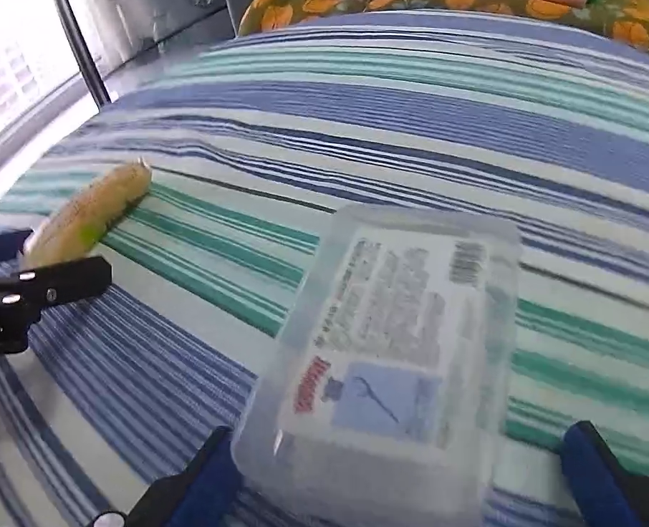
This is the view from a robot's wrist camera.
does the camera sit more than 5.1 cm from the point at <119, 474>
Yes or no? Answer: yes
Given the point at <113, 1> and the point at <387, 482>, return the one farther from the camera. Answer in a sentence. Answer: Between the point at <113, 1> and the point at <387, 482>, the object deeper in the scene is the point at <113, 1>.
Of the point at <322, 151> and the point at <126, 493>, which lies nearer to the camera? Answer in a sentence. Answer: Weighing the point at <322, 151> against the point at <126, 493> for camera distance, the nearer is the point at <126, 493>.
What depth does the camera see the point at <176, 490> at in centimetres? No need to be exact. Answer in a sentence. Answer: The camera sees the point at <176, 490> at a depth of 8 cm.
